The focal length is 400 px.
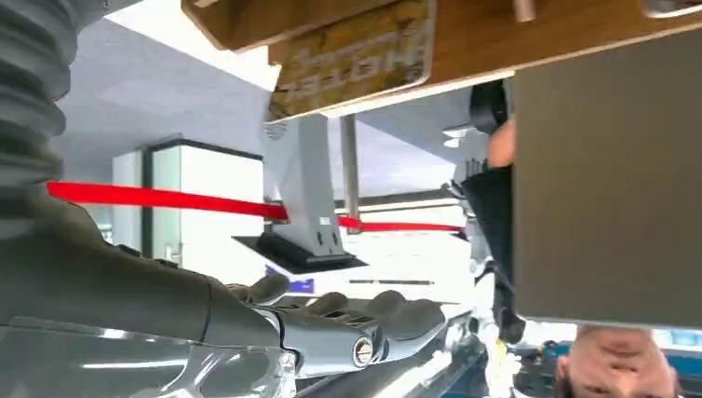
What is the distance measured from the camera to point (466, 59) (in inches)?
5.68

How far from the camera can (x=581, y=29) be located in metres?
0.126

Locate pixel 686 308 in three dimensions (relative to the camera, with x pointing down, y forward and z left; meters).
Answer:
(0.053, 0.198, -0.160)

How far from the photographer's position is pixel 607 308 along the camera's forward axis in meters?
0.215

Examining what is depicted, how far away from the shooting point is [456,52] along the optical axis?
0.146m

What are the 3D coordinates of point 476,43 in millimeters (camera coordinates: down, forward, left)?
(-55, 143, -44)

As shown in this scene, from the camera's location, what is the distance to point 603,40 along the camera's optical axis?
0.122 metres

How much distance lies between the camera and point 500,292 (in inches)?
71.73

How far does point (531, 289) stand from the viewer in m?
0.240

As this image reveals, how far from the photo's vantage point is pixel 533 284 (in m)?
0.240

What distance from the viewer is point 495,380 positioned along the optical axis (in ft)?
6.349
